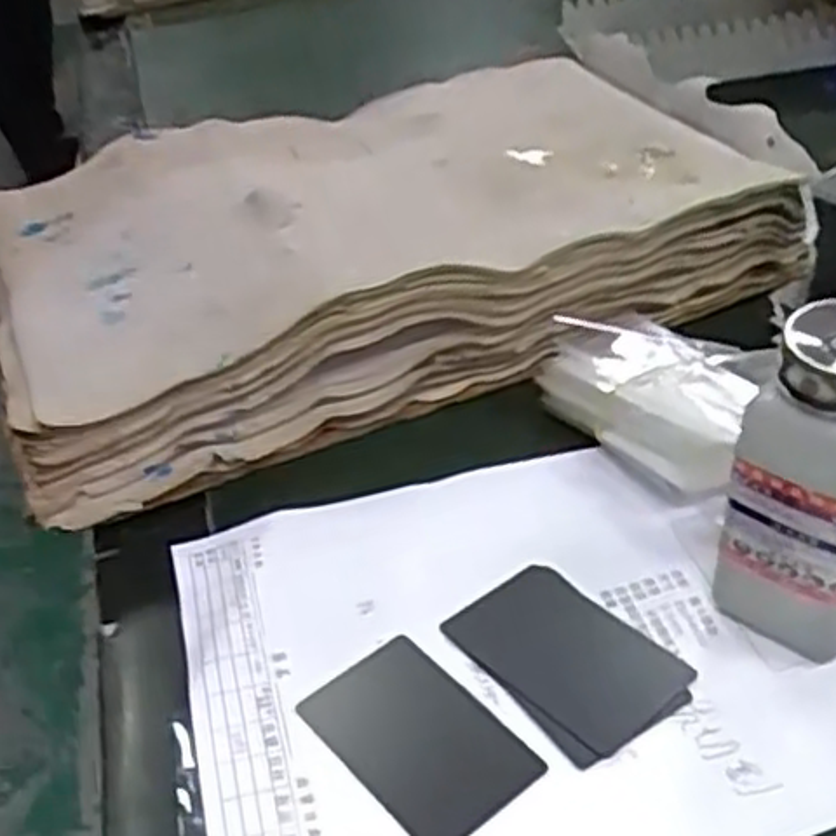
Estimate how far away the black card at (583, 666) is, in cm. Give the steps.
Opposite edges: (499, 584), (647, 730)
Real size ≈ 8.2 cm
Size in pixels = √((647 − 499)² + (730 − 584)²) = 208 px
Focal length ≈ 1070 px
Depth = focal length × real size / size in pixels = 1070 × 8.2 / 208 = 42.2 cm
